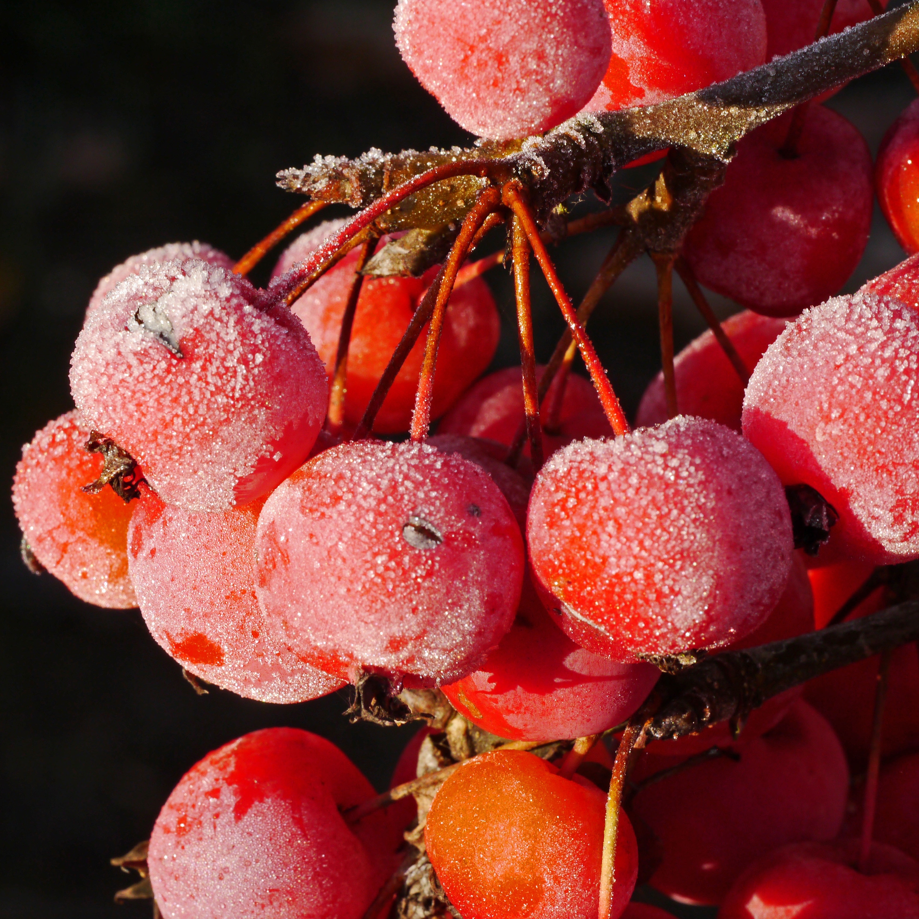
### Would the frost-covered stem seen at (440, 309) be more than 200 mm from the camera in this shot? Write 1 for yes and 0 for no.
0

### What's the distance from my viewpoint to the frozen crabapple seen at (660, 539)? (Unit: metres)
About 0.133 m

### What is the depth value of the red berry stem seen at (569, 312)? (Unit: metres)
About 0.142 m

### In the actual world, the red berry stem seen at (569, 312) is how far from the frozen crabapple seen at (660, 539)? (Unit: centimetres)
About 2.2 cm

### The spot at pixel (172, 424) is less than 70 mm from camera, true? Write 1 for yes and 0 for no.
0

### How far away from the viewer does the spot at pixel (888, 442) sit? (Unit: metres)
About 0.137 m

